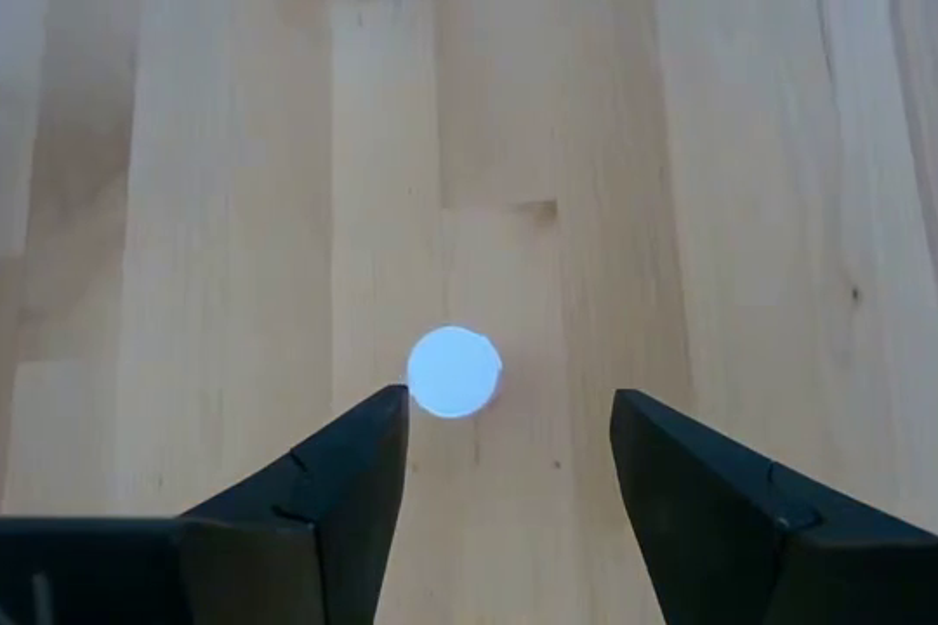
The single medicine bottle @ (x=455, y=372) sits 5.4 centimetres from the gripper's fingertips.
